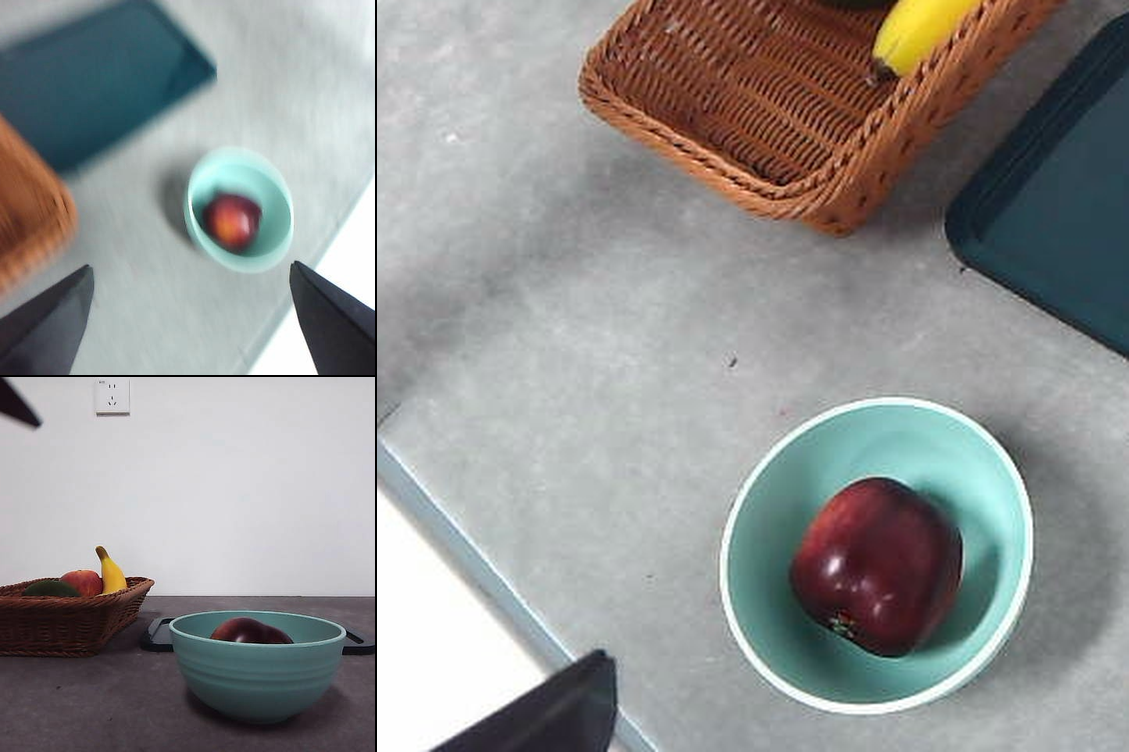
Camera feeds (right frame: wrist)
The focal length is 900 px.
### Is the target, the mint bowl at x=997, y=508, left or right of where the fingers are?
The answer is right.

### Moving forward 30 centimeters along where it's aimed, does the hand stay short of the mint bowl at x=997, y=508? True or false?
False

